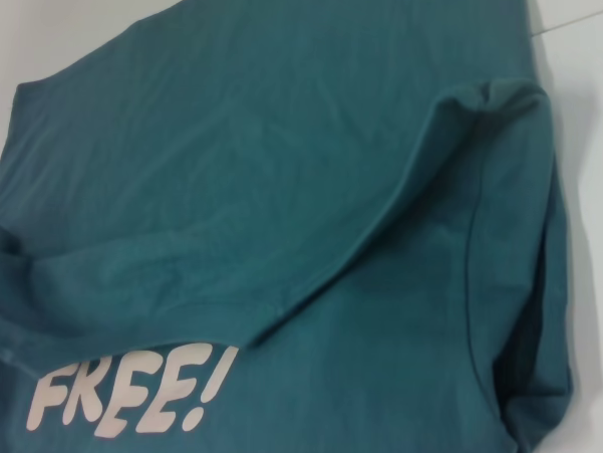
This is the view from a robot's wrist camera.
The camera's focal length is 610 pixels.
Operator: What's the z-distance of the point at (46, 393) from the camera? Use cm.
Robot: 41.1 centimetres
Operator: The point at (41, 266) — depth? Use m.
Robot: 0.491 metres
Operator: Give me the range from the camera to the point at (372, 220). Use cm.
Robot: 33.2 centimetres
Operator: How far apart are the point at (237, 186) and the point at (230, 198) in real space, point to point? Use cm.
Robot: 1.0 centimetres
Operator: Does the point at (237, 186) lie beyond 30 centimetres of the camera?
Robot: Yes
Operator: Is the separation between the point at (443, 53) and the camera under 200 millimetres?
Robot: No
